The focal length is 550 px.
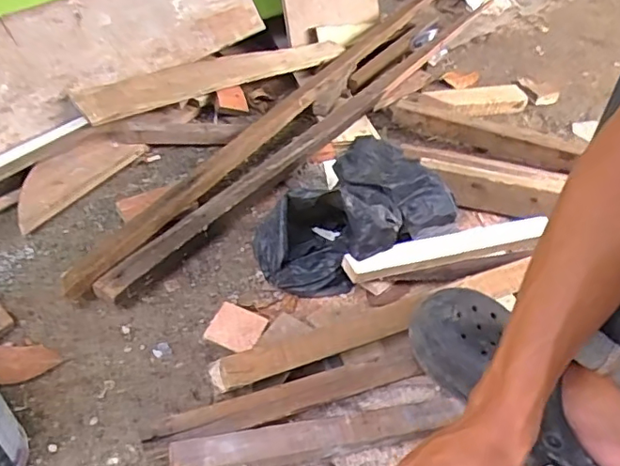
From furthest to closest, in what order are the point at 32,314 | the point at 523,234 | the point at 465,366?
the point at 523,234, the point at 32,314, the point at 465,366

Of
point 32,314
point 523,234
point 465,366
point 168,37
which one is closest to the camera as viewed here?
point 465,366

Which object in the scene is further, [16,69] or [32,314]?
[16,69]

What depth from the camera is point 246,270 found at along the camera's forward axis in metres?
0.747

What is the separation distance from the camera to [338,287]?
0.736 metres

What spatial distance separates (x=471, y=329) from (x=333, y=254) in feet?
0.678

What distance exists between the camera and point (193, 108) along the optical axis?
95.4 centimetres

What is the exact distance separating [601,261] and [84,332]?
536 millimetres

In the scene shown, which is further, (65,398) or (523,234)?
(523,234)

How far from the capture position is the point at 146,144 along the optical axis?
2.825ft

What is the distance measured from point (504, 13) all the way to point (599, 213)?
4.931 feet

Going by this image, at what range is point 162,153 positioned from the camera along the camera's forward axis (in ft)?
2.867

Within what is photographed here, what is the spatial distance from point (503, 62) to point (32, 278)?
1.208 m

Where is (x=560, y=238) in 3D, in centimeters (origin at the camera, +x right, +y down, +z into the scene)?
(18.1, 0.4, 40.4)

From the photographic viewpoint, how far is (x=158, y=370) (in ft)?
2.036

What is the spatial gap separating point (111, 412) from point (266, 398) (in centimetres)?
16.3

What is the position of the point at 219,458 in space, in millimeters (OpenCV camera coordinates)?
(-83, 205, 506)

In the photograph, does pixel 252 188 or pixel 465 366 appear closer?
pixel 465 366

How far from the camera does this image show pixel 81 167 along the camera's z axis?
2.617 ft

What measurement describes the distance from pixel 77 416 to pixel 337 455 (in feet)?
0.880

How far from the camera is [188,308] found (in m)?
0.684

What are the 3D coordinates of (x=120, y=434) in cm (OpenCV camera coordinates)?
(-19.2, 20.4, 55.9)

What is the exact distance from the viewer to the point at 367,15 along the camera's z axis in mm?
1376
